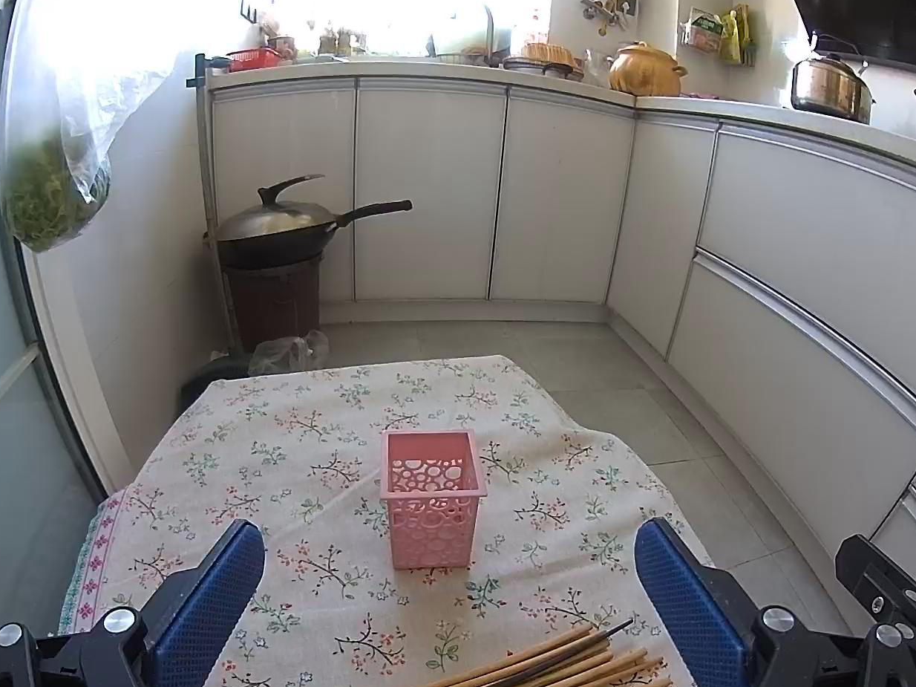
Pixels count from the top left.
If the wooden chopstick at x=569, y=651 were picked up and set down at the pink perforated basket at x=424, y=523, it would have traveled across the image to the left.
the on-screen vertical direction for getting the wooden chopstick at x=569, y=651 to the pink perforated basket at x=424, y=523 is up
